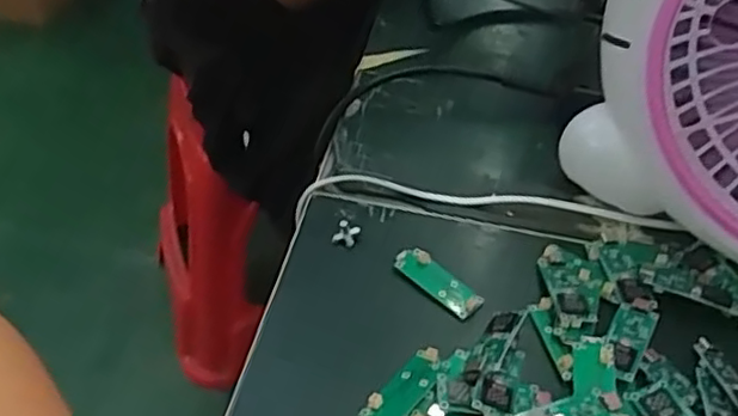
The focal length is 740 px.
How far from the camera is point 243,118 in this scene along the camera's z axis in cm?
89.7

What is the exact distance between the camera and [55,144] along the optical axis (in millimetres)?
2013

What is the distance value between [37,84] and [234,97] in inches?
52.41

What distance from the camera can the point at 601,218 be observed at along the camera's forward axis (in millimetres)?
432

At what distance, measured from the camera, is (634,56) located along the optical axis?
38.3 centimetres

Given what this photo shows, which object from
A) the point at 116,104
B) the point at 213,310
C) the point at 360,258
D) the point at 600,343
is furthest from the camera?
the point at 116,104

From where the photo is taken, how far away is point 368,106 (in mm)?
510

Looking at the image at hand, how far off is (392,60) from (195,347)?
788mm

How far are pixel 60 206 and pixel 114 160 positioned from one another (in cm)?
24.5

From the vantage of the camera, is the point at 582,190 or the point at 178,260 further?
the point at 178,260

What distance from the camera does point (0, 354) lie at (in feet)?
0.97

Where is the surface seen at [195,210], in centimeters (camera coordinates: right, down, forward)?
(-26.3, 0.5, 112.4)

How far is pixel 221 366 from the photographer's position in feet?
3.89

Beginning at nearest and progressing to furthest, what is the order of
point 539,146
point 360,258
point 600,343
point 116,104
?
point 600,343
point 360,258
point 539,146
point 116,104

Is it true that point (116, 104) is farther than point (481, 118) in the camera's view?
Yes

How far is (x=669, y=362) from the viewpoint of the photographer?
35.6 cm

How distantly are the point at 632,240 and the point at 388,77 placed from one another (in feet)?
0.67

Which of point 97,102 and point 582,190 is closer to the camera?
point 582,190

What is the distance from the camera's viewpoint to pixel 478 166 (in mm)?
461

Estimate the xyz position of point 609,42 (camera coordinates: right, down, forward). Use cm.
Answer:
(12.8, -8.8, 39.5)

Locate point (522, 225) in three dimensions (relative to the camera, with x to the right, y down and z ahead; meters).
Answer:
(0.089, 0.010, 0.429)

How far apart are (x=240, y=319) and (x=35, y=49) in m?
1.21

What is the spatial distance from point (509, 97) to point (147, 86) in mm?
1502
